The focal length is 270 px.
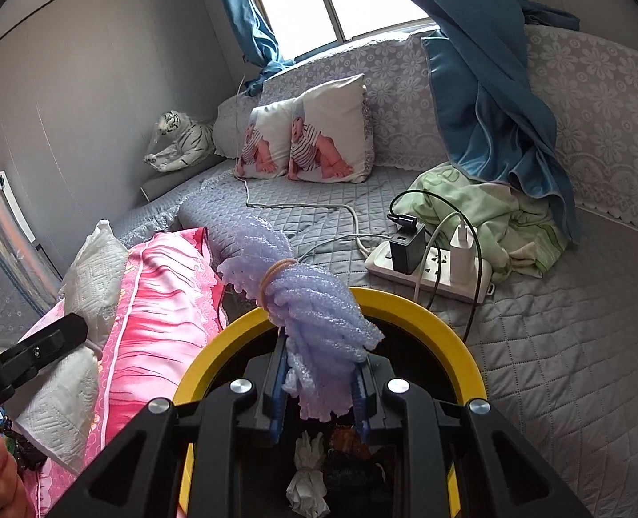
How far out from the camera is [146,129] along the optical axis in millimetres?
1794

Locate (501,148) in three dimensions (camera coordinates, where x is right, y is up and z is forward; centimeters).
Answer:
(37.6, 23.1, 43.7)

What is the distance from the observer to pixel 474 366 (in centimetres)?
16.9

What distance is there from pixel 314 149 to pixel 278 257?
843 mm

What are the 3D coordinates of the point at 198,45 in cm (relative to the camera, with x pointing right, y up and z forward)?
(-110.5, 197.4, 174.6)

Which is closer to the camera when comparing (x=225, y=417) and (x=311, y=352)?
(x=225, y=417)

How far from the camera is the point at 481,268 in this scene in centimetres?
31.1

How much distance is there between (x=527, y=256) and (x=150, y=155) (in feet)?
7.44

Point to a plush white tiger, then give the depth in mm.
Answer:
(182, 139), 1830 mm

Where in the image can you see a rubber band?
(264,284)

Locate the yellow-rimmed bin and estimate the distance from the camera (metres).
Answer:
(427, 318), 0.221 metres

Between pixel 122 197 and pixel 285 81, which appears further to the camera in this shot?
pixel 122 197

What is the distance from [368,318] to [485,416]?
0.21m

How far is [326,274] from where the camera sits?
11.7 cm

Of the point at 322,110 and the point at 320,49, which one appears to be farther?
the point at 320,49

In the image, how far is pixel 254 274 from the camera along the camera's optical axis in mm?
126

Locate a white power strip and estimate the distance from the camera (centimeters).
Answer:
(427, 268), 38.0 centimeters

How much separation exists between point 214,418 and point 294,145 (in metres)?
1.03

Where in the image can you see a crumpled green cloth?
(498, 216)

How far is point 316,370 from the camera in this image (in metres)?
0.09

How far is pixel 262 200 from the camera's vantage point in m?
0.91

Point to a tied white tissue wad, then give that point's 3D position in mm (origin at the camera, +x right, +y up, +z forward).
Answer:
(306, 477), at (-16, -286, 273)

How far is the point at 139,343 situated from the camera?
27.9 centimetres
